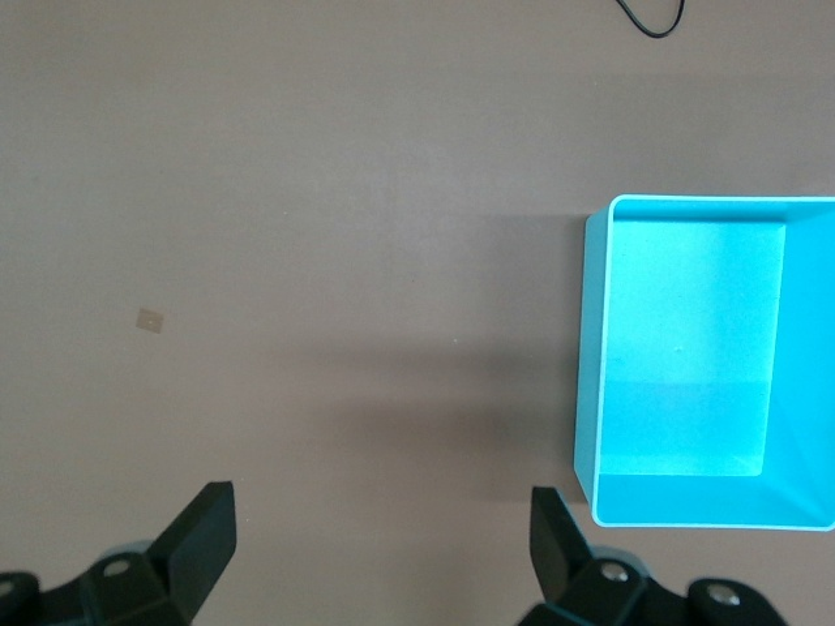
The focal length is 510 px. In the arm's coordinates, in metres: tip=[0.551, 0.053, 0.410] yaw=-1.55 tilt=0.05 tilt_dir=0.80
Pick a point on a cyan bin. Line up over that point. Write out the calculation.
Cyan bin: pixel (595, 391)
Where the gripper would land: (419, 337)
Error right in the image ≈ 0.176 m
Error up in the image ≈ -0.046 m
Image right, in the arm's axes = (cos(yaw), sin(yaw)) = (cos(-1.55), sin(-1.55)) = (0.021, -1.000)
Image up, in the arm's axes = (-sin(yaw), cos(yaw)) = (1.000, 0.021)
Move = error right * image right + error up * image up = 0.176 * (0.021, -1.000) + (-0.046) * (1.000, 0.021) = (-0.042, -0.177) m
New position = tip + move = (0.551, 0.053) + (-0.042, -0.177) = (0.509, -0.124) m
Distance to move = sqrt((-0.042)^2 + (-0.177)^2) = 0.182 m
Lined up already (within 0.02 m)? 0.182 >= 0.02, so no
